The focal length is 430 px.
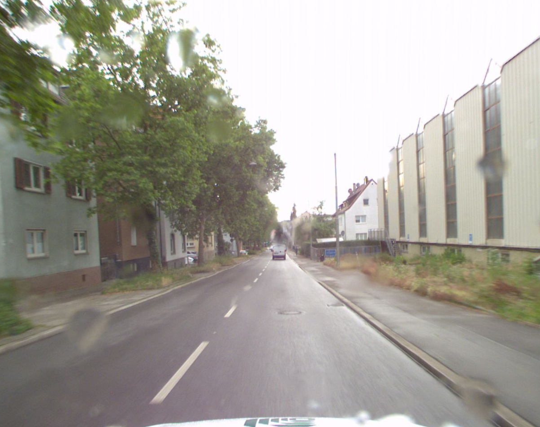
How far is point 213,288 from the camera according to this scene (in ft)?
62.5

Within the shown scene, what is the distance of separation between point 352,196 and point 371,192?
3.30 m

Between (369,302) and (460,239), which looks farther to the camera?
(460,239)

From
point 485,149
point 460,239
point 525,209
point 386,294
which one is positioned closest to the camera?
point 386,294

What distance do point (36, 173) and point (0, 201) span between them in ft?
12.5

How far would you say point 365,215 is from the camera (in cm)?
7042

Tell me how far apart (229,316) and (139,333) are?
2337 mm

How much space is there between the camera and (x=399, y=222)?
137ft

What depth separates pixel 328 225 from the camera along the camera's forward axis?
234 ft

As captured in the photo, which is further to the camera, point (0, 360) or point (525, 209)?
point (525, 209)

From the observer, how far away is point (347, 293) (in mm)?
14410

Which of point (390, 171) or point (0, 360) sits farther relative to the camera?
point (390, 171)

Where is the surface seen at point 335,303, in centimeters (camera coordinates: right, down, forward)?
(195, 264, 1258)

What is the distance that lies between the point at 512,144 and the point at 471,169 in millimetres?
4568

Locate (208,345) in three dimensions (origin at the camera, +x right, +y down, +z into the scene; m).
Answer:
(-1.04, 2.20, 7.17)

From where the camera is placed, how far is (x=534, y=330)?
6916 millimetres

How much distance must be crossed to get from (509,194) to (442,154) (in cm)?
937

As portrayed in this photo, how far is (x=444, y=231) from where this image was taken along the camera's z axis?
30.4m

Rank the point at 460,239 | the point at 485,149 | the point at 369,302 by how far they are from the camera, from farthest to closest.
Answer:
the point at 460,239
the point at 485,149
the point at 369,302

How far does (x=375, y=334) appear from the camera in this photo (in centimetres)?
773

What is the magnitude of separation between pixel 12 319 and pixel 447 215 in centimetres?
2788

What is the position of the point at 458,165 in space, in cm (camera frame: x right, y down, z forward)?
(1213, -299, 2824)

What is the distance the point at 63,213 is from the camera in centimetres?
2376
